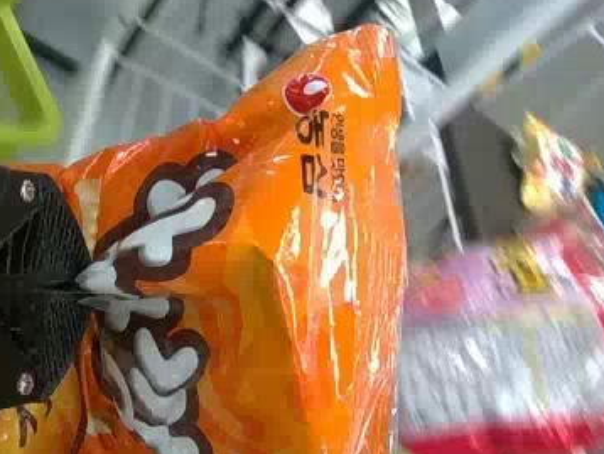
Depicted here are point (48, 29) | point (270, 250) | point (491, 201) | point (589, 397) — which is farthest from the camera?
point (48, 29)

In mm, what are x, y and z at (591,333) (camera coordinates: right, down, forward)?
(143, 53, 322)

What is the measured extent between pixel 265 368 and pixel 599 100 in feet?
6.387

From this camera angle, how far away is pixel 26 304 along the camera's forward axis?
14.6cm

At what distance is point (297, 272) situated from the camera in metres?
0.153

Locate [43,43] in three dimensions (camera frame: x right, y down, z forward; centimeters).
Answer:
(-75.2, -53.4, 199.1)

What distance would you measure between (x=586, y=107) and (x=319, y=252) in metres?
1.936

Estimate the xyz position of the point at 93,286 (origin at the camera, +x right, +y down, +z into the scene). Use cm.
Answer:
(-5.1, 1.5, 16.2)

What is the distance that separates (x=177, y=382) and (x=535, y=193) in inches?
53.36

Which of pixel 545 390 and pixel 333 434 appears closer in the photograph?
pixel 333 434

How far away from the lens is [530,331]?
327 millimetres

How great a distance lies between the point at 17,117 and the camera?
0.429 metres

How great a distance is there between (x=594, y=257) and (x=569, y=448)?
11.9 cm

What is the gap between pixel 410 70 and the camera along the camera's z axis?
229.9 cm

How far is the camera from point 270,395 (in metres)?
0.153

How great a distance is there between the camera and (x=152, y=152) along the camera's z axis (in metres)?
0.208

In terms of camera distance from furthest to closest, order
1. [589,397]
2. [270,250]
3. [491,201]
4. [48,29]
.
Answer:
[48,29] → [491,201] → [589,397] → [270,250]

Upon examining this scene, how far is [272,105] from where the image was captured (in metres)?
0.192

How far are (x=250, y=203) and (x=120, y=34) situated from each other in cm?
41.5

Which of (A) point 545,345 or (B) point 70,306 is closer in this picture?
(B) point 70,306

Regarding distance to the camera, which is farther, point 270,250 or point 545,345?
point 545,345

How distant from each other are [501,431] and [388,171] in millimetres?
170

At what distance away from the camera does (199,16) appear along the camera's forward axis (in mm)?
2641
